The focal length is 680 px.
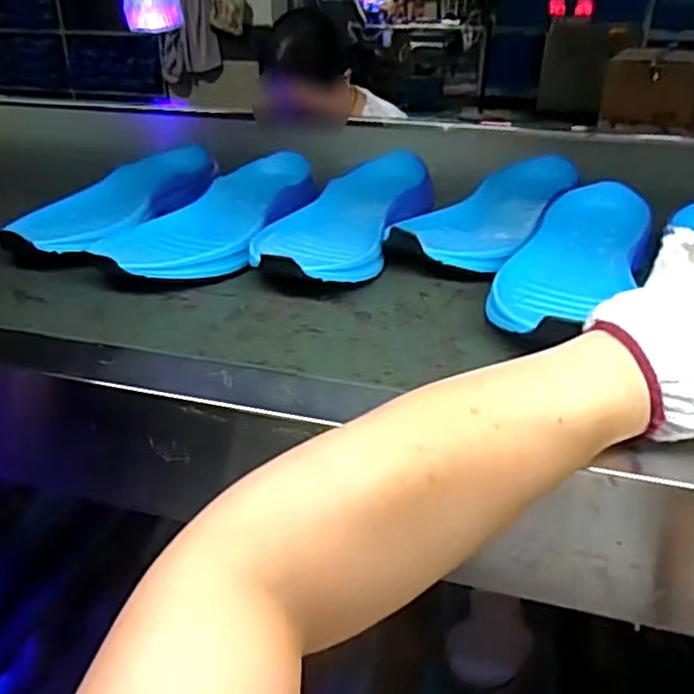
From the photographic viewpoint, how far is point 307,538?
9.33 inches

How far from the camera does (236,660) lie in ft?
0.675

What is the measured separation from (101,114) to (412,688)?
111.3 cm

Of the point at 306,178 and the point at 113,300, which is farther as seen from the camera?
the point at 306,178

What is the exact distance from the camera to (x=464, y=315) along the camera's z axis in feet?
1.515

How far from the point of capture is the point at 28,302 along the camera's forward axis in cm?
45.3

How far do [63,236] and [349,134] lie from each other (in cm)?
92.1

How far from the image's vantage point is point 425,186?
1.995ft

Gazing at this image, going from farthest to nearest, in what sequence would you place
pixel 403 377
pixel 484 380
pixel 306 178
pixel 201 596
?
pixel 306 178 → pixel 403 377 → pixel 484 380 → pixel 201 596

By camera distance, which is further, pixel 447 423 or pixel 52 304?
pixel 52 304

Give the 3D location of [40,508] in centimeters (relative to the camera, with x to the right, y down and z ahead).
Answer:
(-36.8, 19.4, 78.9)

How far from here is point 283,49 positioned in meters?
1.208

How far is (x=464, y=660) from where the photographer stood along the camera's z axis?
1.869 feet

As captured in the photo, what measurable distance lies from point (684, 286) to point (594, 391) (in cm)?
7.5

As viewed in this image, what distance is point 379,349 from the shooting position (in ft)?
1.385

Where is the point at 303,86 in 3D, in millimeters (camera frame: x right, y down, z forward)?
(-82, -483, 1264)

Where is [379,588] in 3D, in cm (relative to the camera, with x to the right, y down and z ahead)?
(1.2, 9.4, 26.0)

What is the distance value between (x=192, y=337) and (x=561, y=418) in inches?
9.06

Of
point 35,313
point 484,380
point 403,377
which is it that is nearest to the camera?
point 484,380

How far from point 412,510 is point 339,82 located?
1.180 meters

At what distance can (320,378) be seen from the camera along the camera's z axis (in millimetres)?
383

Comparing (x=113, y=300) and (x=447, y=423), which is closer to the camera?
(x=447, y=423)

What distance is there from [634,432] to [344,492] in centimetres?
14.9
